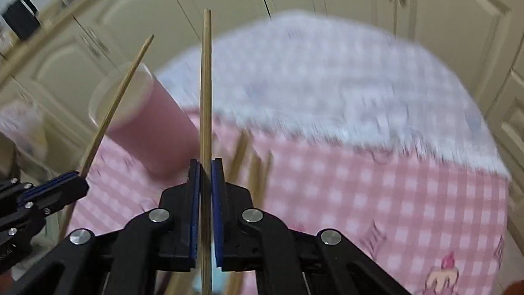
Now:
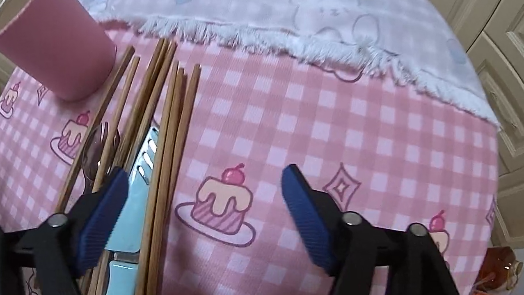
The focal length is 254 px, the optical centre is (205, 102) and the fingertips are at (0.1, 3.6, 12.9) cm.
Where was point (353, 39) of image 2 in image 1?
[387, 125]
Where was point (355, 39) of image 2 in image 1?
[389, 125]
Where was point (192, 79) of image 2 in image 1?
[266, 164]
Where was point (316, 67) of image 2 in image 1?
[358, 153]
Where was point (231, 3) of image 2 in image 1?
[293, 97]
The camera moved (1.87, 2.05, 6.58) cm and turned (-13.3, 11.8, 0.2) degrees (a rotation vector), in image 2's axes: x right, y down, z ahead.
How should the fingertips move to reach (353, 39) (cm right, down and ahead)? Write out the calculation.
In image 1: (387, 125)
Lens distortion: too large to triangulate
Depth ~ 17.3 cm
Right of the camera ~ 11.7 cm
Down from the camera ~ -5.0 cm
From the fingertips = (right, down, depth) - fingertips = (11.7, -5.0, 17.3) - (0.1, 3.6, 12.9) = (11.6, -8.6, 4.4) cm
Would the fingertips close on that exact spot? no
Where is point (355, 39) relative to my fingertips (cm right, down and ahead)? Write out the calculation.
In image 1: (389, 125)
Lens distortion: too large to triangulate
Depth ~ 17.3 cm
Right of the camera ~ 11.9 cm
Down from the camera ~ -5.0 cm
From the fingertips = (right, down, depth) - fingertips = (11.9, -5.0, 17.3) - (0.1, 3.6, 12.9) = (11.8, -8.6, 4.4) cm
Would the fingertips close on that exact spot? no
